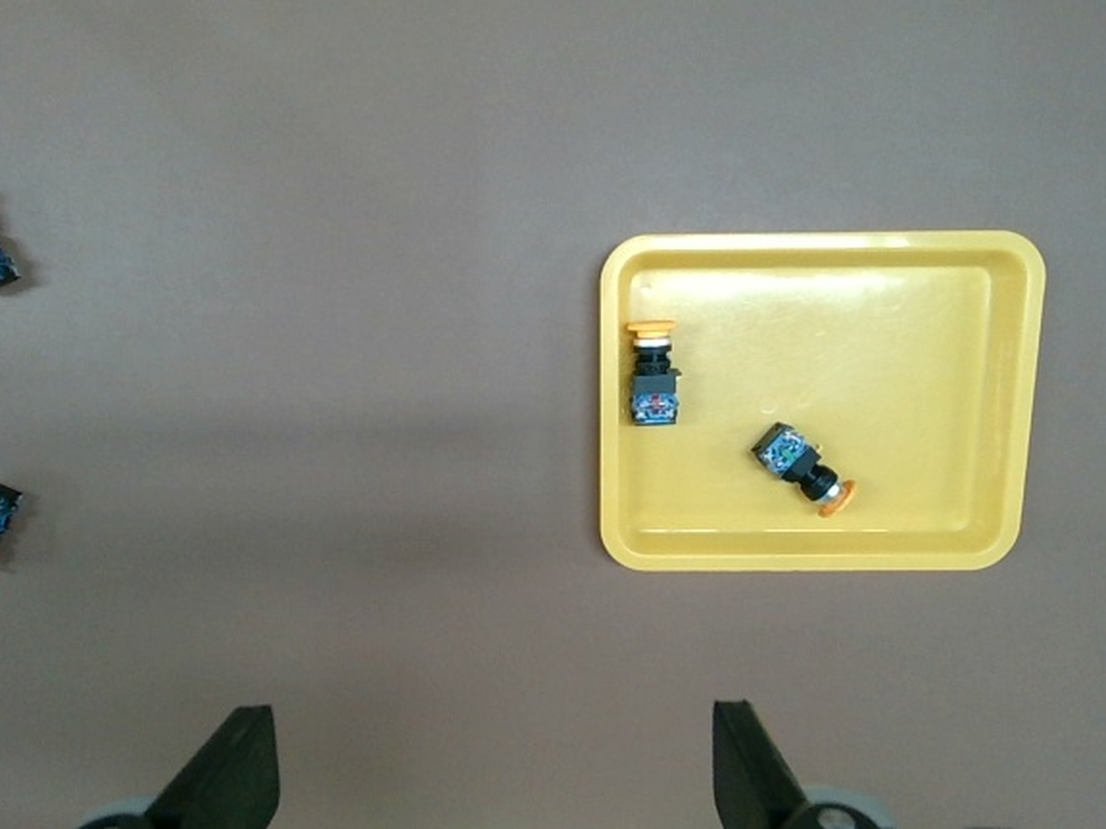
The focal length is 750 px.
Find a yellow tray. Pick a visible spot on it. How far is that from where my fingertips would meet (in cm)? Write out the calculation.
Where the fingertips would meet: at (495, 716), depth ≈ 16.4 cm
Yellow tray: at (882, 342), depth ≈ 59.0 cm
Forward = object depth − fingertip depth = 59.0 − 16.4 = 42.6 cm
Right of the fingertips ≈ 28.1 cm
Down from the fingertips ≈ -14.3 cm
Distance = √(forward² + right² + down²) = √(42.6² + 28.1² + (-14.3)²) = 53.0 cm
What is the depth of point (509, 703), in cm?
65.8
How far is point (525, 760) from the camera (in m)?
0.667
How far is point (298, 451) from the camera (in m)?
0.624
